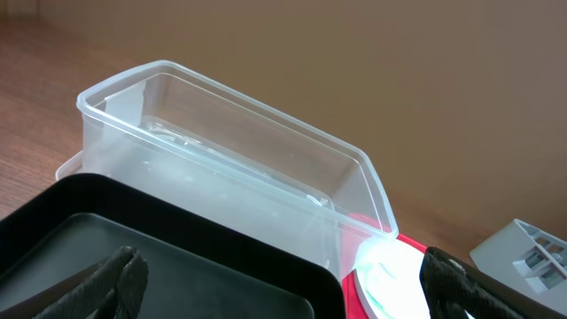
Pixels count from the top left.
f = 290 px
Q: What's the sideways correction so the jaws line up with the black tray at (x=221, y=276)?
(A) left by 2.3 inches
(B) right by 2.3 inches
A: A
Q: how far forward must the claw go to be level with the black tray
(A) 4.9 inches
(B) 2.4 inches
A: A
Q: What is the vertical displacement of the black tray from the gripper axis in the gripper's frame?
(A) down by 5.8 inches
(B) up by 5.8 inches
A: A
